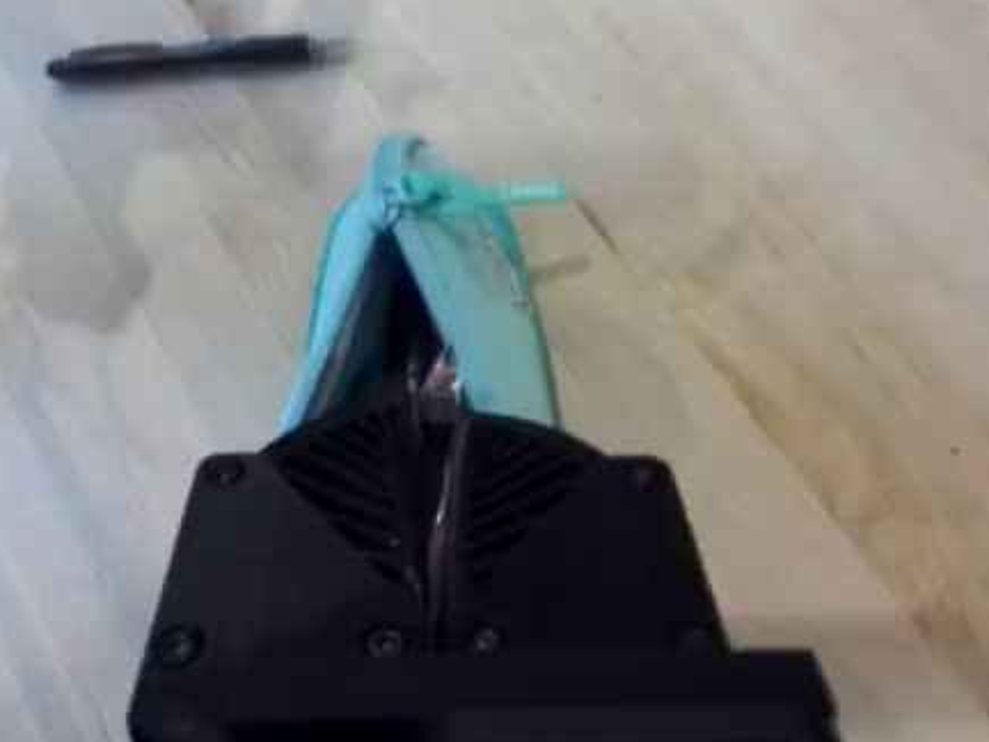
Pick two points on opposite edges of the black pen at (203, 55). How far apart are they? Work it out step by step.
True size ≈ 14.4 cm
Edge pixels: (46, 66), (348, 46)
Size in pixels = √((348 - 46)² + (66 - 46)²) = 303 px
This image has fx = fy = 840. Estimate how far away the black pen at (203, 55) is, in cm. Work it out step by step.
Distance = focal length · true size / size in pixels = 840 · 14.4 / 303 = 39.9 cm
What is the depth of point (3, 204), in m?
0.391
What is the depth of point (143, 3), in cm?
41.0
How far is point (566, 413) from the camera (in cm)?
32.8
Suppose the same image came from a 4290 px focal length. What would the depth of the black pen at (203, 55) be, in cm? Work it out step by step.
Distance = focal length · true size / size in pixels = 4290 · 14.4 / 303 = 203.9 cm
